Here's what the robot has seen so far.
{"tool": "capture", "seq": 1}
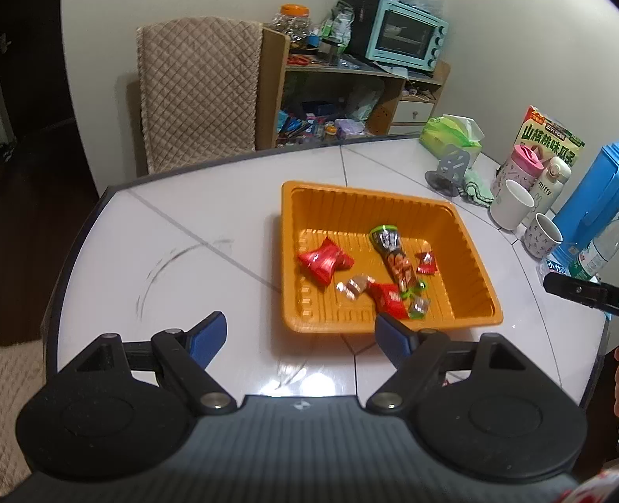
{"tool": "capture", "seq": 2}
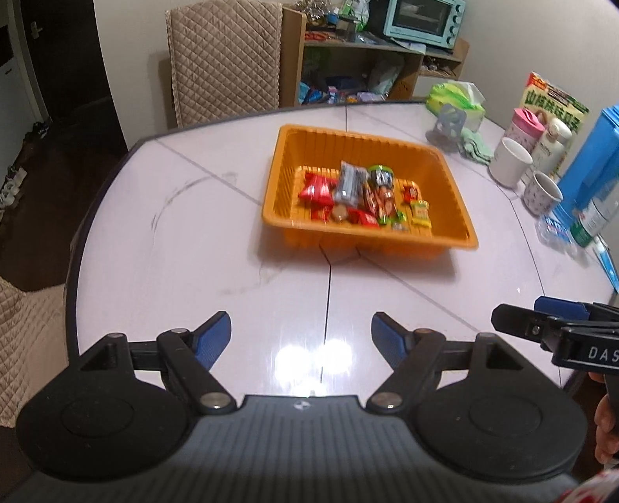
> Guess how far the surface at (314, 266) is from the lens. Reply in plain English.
Maybe 37.1 cm.
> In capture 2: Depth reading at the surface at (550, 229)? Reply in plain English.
The depth is 43.5 cm.
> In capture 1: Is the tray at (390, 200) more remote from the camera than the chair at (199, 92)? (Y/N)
N
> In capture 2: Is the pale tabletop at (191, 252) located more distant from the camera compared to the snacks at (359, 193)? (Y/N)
N
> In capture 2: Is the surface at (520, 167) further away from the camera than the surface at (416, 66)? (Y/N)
N
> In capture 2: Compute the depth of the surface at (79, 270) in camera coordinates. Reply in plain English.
About 32.0 cm.
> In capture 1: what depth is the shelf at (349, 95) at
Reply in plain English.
It's 132.7 cm away.
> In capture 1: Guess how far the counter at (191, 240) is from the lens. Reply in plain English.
The counter at (191, 240) sits about 37.9 cm away.
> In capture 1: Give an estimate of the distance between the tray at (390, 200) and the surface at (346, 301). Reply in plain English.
About 16.2 cm apart.
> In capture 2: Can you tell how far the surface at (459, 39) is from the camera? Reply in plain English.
Roughly 104.3 cm from the viewpoint.
